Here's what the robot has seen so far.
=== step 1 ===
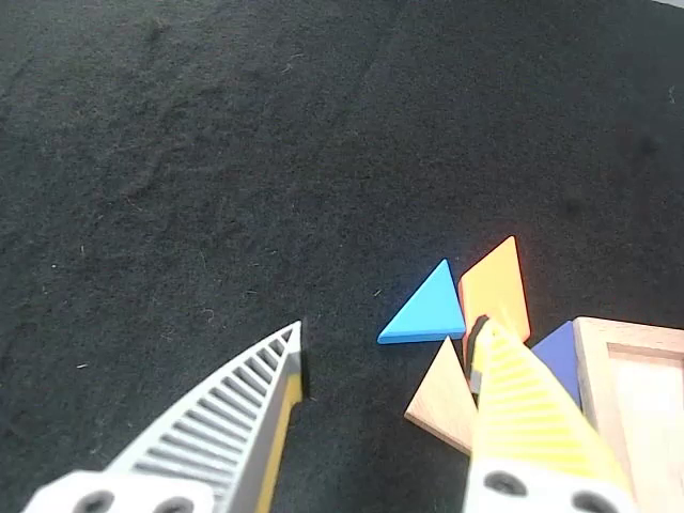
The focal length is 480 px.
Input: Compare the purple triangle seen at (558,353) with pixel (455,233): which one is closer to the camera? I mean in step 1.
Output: The purple triangle seen at (558,353), by the look of it.
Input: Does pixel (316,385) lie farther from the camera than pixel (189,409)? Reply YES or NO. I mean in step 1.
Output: YES
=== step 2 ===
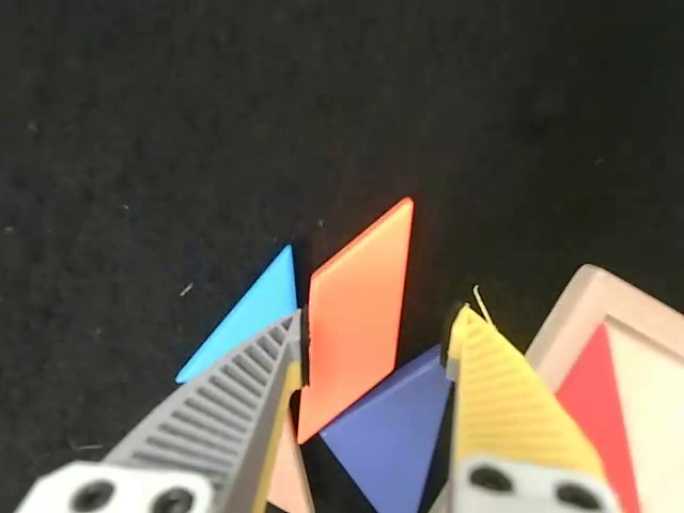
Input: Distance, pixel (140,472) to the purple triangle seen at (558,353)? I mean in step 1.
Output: I'd say 15.8 cm.
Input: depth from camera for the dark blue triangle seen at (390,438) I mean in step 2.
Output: 13.8 cm or so.
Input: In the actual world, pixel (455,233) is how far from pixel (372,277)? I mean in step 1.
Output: My estimate is 4.6 cm.
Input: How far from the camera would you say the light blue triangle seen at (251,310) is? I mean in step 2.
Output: 13.1 cm, roughly.
